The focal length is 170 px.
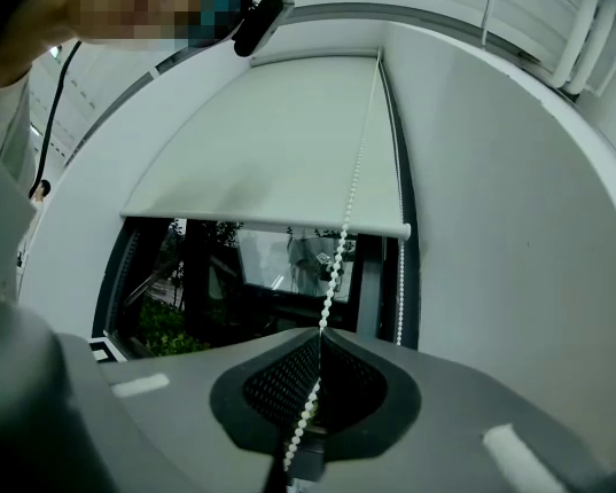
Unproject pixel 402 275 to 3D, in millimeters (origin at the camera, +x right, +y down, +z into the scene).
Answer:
(130, 41, 219)

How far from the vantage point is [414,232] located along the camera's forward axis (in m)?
0.238

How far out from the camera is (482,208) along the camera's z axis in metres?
0.099

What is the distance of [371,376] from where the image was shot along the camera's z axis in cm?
6.1

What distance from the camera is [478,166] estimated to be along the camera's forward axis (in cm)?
10.0

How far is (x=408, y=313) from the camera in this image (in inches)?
7.77

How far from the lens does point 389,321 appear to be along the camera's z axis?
218mm

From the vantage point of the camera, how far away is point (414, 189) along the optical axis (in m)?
0.262

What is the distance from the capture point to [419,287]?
0.676 ft

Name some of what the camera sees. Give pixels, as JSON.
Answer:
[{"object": "bead chain", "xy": [341, 245]}]
